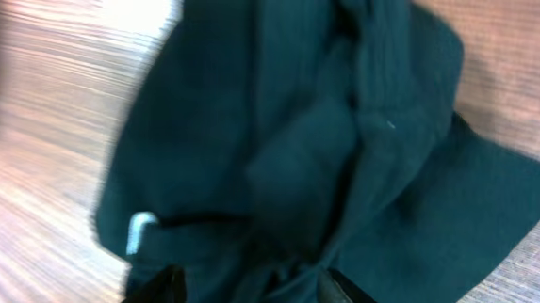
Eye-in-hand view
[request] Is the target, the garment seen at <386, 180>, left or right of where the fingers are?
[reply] Right.
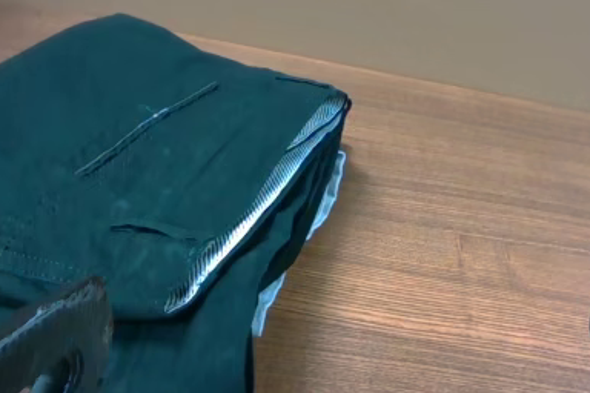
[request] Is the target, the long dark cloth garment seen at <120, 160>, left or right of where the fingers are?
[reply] Left.
